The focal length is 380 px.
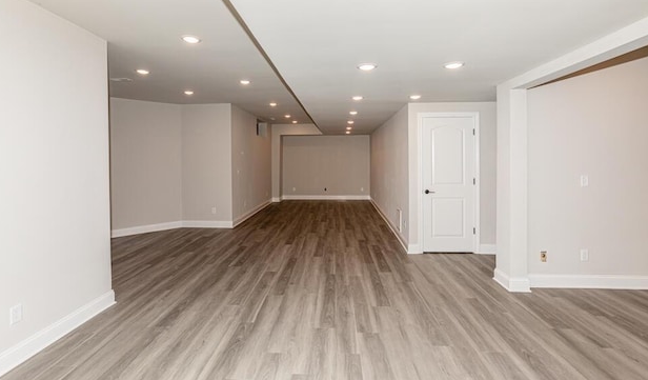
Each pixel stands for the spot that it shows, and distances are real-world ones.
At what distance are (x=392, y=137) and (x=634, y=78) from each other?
4006 millimetres

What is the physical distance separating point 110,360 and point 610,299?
445cm

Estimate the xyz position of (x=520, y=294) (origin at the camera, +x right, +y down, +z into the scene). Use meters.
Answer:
(2.03, 1.08, 3.98)

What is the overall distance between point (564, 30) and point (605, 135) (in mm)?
2047

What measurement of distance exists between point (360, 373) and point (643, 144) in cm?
392

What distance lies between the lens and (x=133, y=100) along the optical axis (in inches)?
276

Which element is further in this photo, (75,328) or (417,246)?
(417,246)

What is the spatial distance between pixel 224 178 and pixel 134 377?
5.59 m

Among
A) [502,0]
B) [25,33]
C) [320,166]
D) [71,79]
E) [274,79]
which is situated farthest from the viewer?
[320,166]

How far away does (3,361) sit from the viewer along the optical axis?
2383 millimetres

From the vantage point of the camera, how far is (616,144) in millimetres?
4094

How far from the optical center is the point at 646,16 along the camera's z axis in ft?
7.86

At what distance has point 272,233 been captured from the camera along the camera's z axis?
7.33 meters

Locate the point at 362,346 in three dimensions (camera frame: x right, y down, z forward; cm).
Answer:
(28, 114, 278)

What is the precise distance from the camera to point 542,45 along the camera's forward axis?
300 centimetres

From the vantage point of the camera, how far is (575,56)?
3124mm

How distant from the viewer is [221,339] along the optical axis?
2.89m

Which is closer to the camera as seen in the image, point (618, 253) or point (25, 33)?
point (25, 33)

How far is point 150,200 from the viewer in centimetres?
736

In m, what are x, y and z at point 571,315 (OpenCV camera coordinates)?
(2.19, 1.11, 3.40)

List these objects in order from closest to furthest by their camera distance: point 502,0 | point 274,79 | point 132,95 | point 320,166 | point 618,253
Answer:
point 502,0, point 618,253, point 274,79, point 132,95, point 320,166

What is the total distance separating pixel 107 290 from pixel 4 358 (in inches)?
46.3

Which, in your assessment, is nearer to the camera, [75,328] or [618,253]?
[75,328]
